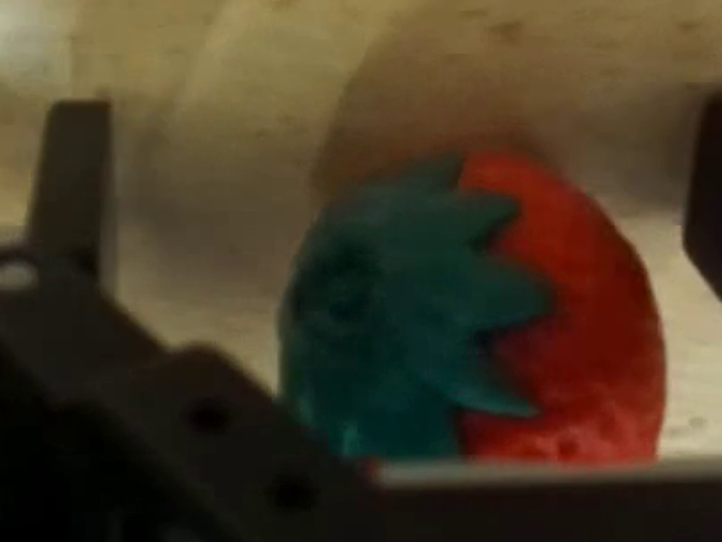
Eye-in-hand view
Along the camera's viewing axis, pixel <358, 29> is 14.9 centimetres out.
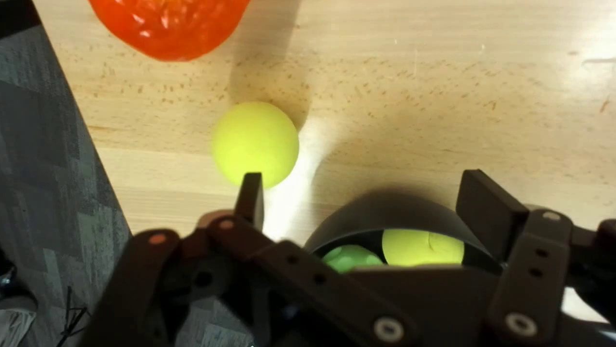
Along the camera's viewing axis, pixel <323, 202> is 30.5 centimetres out.
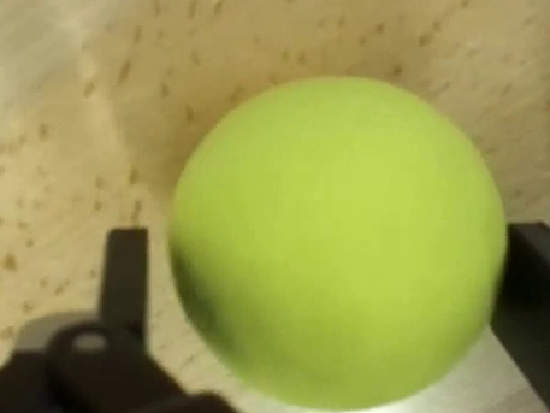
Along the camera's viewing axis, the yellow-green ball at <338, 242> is 13.7 centimetres out.
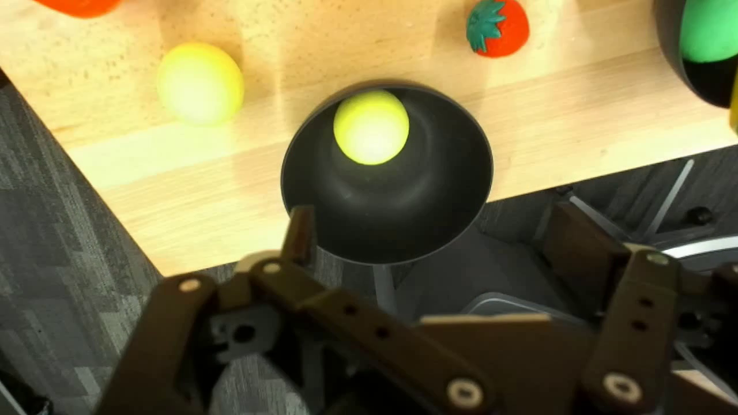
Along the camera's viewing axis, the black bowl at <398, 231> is 40.1 centimetres out.
